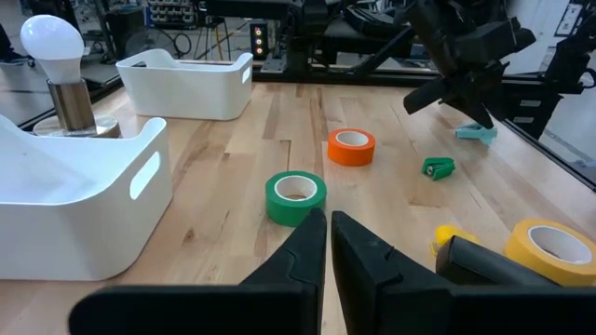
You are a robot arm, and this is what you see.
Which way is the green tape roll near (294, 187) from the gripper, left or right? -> Left.
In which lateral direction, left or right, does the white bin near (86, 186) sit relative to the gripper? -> Left.
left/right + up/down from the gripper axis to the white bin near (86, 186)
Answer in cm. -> Left: 24.1 cm / down: 7.0 cm.
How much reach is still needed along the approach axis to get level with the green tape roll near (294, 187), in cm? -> Roughly 19.7 cm.
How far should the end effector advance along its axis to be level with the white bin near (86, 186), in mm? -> Roughly 198 mm.
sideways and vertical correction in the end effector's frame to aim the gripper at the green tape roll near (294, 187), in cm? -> Left: 1.7 cm / down: 7.0 cm.
